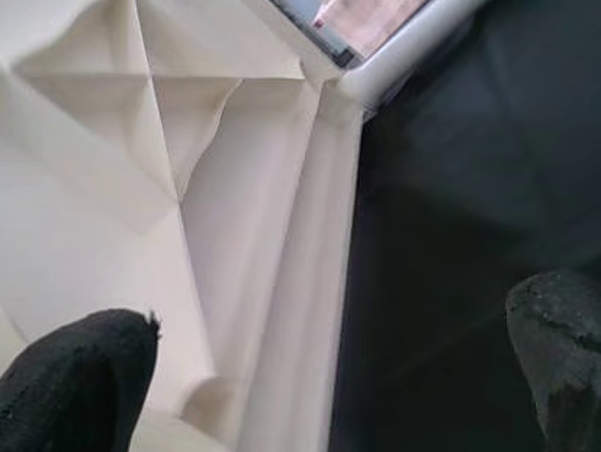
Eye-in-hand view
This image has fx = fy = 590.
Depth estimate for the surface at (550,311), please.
about 0.084 m
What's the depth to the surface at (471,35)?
about 0.645 m
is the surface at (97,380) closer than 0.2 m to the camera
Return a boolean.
true
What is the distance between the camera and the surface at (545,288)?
about 0.089 m
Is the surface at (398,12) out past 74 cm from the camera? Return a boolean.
true
